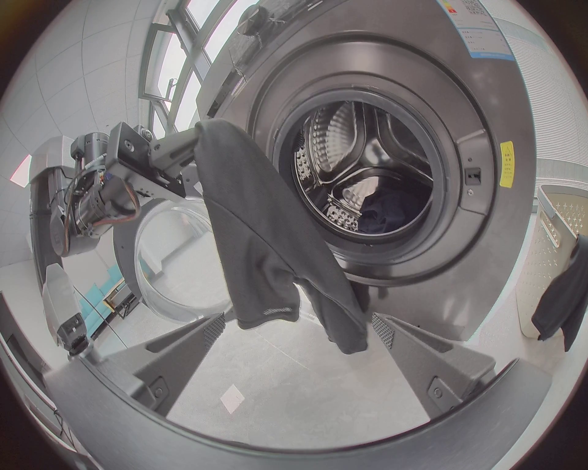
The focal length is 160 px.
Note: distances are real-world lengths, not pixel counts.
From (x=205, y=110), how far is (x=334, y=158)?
0.427m

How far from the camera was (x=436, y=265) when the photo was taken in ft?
0.719

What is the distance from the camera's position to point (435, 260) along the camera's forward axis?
0.216 m

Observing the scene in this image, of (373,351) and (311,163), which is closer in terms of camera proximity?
(373,351)

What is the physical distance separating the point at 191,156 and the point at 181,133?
2.5cm

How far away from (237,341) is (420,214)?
2.697 ft

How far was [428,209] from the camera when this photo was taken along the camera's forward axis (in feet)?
0.756

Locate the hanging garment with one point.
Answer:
(269,232)

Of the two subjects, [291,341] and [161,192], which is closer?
[161,192]

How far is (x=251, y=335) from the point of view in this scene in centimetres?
63.4

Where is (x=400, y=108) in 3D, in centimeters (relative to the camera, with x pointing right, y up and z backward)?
(12.4, 14.8, -13.3)

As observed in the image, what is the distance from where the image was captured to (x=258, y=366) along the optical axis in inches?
19.31

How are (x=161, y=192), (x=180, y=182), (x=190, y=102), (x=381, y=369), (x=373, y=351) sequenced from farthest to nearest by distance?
(x=190, y=102) > (x=373, y=351) > (x=381, y=369) > (x=180, y=182) > (x=161, y=192)

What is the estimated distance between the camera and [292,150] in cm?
31.1

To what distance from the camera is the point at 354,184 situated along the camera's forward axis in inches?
20.97

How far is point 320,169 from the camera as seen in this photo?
58.3 cm

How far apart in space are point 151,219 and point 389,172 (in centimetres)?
64.6

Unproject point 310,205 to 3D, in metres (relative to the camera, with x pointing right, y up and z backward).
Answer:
(0.044, 0.079, -0.419)
